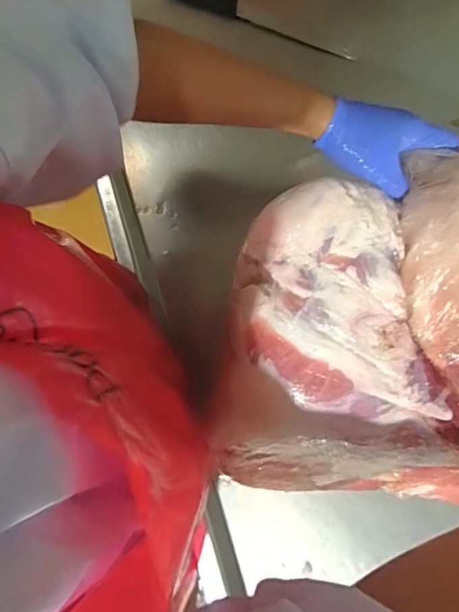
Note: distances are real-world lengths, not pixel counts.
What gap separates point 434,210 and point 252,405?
0.225 metres

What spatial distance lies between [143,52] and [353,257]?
0.249m

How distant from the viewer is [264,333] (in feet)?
1.278

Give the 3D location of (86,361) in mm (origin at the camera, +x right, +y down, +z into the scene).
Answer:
(-73, 23, 238)

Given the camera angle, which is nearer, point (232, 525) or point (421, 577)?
point (421, 577)

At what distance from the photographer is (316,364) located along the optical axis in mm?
374

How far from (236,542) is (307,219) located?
0.397 meters

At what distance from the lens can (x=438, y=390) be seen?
372mm

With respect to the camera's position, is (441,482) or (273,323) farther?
(441,482)

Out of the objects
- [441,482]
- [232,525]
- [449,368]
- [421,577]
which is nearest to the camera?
[421,577]

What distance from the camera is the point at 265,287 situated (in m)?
0.403

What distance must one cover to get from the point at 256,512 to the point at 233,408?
0.232 metres

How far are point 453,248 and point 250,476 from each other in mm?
297

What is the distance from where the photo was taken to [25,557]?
0.170 metres

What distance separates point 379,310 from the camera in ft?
1.217

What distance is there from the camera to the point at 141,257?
601 millimetres

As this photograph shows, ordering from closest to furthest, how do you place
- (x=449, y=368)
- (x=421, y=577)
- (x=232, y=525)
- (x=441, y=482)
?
1. (x=421, y=577)
2. (x=449, y=368)
3. (x=441, y=482)
4. (x=232, y=525)

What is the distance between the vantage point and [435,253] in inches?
13.83

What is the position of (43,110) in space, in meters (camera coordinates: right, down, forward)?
(-0.118, -0.126, 0.251)

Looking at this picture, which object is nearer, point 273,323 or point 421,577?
point 421,577

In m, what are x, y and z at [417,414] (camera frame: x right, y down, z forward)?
(0.150, 0.075, 0.378)

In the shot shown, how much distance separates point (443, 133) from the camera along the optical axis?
0.375 meters

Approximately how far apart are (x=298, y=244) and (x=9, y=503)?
0.900 ft
